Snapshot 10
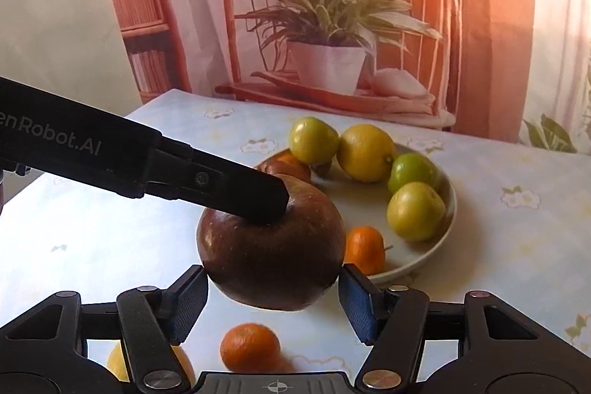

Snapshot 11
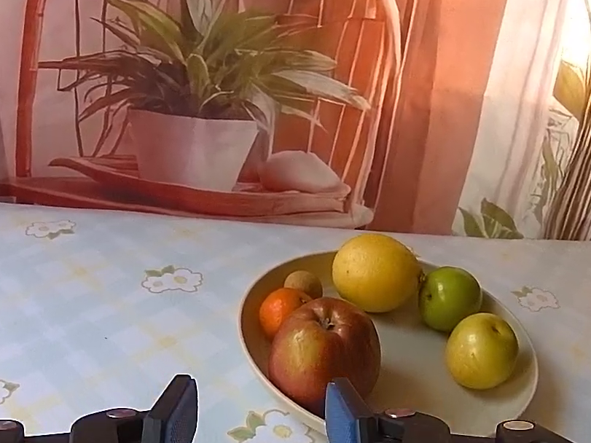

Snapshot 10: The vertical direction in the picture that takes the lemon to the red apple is down.
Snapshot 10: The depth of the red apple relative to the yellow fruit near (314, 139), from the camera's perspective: closer.
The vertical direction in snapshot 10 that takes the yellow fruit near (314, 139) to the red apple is down.
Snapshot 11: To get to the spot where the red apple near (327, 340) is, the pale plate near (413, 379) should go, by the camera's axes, 0.06 m left, 0.03 m up and 0.06 m back.
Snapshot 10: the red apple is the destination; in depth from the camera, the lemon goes closer
